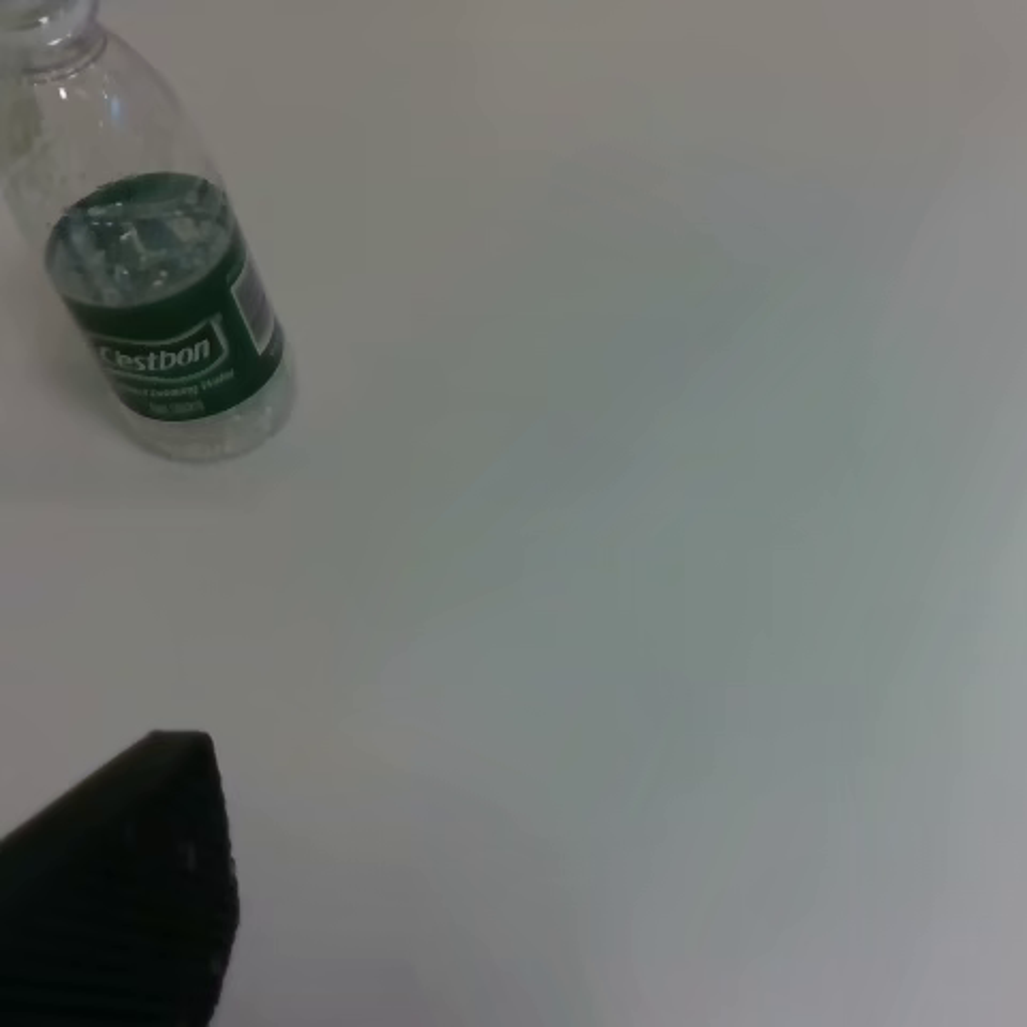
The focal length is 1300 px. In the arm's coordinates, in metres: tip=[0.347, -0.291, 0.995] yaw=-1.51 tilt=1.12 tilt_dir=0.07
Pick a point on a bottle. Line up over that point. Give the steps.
Bottle: pixel (163, 300)
Where the gripper would land: below the picture
Error right in the picture ~ -0.141 m
Error up in the picture ~ 0.228 m
Picture right, in the arm's axes = (cos(yaw), sin(yaw)) = (cos(-1.51), sin(-1.51)) = (0.061, -0.998)
Picture up, in the arm's axes = (-sin(yaw), cos(yaw)) = (0.998, 0.061)
Move = error right * picture right + error up * picture up = -0.141 * (0.061, -0.998) + 0.228 * (0.998, 0.061) = (0.219, 0.155) m
Goal = tip + move = (0.347, -0.291) + (0.219, 0.155) = (0.566, -0.136) m
Distance to move = sqrt(0.219**2 + 0.155**2) = 0.268 m
Lined up to begin with (within 0.02 m)? 0.268 >= 0.02, so no
